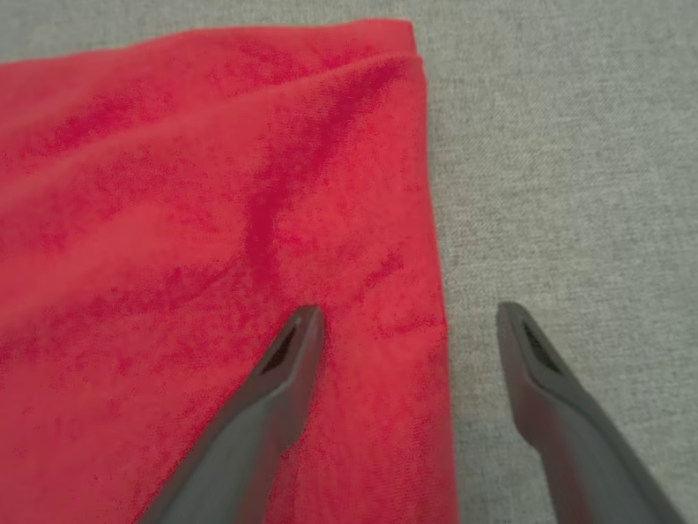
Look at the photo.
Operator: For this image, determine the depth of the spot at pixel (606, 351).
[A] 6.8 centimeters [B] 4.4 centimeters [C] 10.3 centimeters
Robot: [C]
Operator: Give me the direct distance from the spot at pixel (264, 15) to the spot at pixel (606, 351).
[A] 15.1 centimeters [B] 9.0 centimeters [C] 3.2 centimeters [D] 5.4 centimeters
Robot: [A]
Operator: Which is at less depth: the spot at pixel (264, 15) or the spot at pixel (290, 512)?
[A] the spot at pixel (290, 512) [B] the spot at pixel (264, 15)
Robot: [A]
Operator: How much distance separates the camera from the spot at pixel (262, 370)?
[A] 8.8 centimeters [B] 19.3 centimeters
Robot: [A]
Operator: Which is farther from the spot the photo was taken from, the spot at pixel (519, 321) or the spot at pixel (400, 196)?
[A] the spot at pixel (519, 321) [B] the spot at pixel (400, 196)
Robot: [B]
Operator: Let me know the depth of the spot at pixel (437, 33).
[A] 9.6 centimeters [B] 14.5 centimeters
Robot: [B]
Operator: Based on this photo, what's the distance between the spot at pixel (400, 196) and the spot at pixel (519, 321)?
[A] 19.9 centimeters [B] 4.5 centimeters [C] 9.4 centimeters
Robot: [B]
